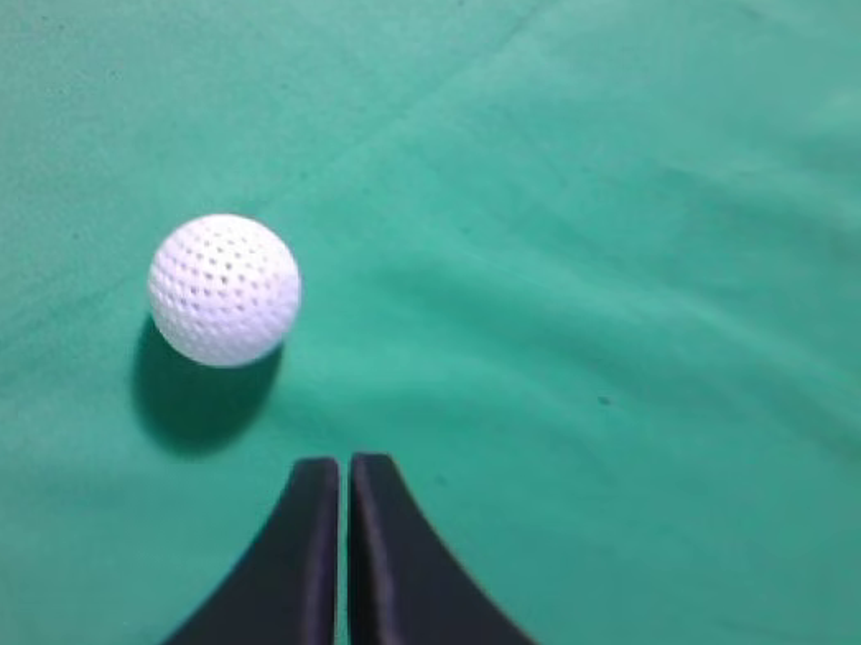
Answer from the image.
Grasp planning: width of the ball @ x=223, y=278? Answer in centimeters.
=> 3.9 centimeters
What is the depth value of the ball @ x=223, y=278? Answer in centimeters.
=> 20.0 centimeters
